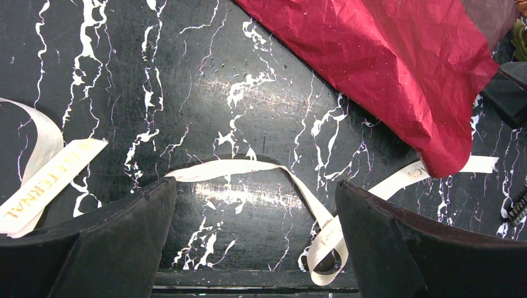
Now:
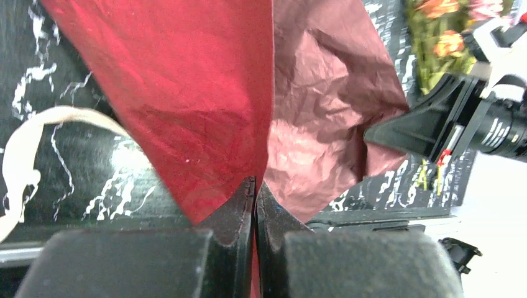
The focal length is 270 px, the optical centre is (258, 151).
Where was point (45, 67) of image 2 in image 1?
[150, 132]
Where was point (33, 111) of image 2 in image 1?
[139, 169]
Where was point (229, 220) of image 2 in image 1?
on the gripper
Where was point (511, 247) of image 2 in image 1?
out of view
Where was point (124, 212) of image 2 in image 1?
[207, 264]
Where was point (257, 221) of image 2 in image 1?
on the gripper
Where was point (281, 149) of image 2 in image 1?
hidden
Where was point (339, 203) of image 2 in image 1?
hidden
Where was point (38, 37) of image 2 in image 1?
[147, 107]
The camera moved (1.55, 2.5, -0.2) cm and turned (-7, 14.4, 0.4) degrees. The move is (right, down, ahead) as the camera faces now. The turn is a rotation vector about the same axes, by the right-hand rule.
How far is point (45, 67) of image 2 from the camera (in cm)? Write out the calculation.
Same point in image 1: (150, 132)
Lens distortion: small
With the camera's turn undone = (150, 132) rotated by (7, -14.4, -0.4) degrees = (57, 94)
Shift in y = 94 - 67 = 27 px
Pixels from centre = 94 - 151 = -57 px
Depth = (focal length * move down - pixels from centre * move ahead) / shift = (270 * 2.5 - (-57) * (-0.2)) / 27 = (675 - 11.4) / 27 = 663.6 / 27 = 24.6 cm
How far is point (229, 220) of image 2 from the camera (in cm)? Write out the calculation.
Same point in image 1: it moves with the camera, so can't triangulate
Estimated depth ≈ 8.6 cm
